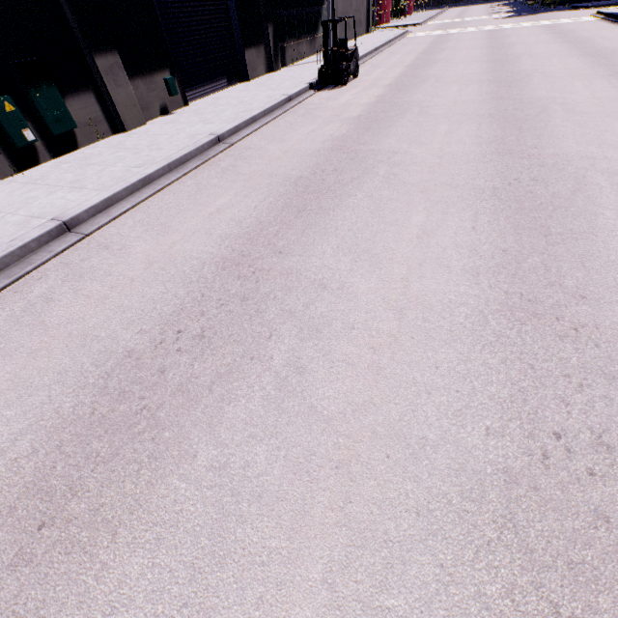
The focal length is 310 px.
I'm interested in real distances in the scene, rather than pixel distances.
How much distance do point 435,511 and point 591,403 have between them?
166cm

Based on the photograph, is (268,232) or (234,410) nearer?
(234,410)

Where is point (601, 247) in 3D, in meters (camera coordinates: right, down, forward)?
(3.81, -0.80, 4.03)

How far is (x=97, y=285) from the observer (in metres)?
4.49

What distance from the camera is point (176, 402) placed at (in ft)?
9.73

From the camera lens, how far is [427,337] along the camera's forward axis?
324cm

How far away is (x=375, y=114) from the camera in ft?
32.3

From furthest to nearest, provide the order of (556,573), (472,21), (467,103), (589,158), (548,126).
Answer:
(472,21), (467,103), (548,126), (589,158), (556,573)

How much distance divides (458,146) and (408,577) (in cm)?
804

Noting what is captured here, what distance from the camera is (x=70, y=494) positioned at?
2449 millimetres

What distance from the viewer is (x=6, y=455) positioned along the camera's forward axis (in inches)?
108

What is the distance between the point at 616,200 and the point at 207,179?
763cm

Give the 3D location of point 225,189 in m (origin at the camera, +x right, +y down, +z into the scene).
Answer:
(-1.78, -2.54, 6.59)

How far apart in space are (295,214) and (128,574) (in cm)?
494

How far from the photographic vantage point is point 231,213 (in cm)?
574

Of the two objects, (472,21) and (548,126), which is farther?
(472,21)

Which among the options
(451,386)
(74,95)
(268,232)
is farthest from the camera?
(74,95)

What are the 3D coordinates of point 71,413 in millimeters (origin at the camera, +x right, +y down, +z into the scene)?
(-2287, 1011, 2980)

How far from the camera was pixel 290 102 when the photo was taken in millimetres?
11977

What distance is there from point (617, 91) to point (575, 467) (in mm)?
12519

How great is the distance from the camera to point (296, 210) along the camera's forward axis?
5.57 meters

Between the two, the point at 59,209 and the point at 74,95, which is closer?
the point at 59,209

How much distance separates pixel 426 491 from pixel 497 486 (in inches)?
20.0
